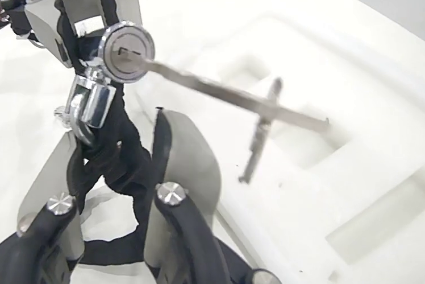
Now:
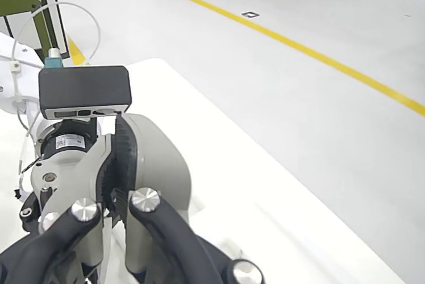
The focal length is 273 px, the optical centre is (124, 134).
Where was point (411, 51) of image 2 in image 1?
out of view
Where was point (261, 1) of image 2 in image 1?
out of view
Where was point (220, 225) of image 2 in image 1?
[288, 92]
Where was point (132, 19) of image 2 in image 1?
out of view
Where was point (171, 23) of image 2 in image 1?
out of view
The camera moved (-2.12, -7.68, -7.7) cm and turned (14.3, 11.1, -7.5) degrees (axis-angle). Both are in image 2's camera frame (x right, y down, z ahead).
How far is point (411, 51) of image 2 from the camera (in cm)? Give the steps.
In image 1: out of view, so can't triangulate
Depth by eye ≈ 173.3 cm
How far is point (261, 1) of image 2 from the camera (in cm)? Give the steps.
In image 1: out of view, so can't triangulate
Depth by eye ≈ 251.1 cm
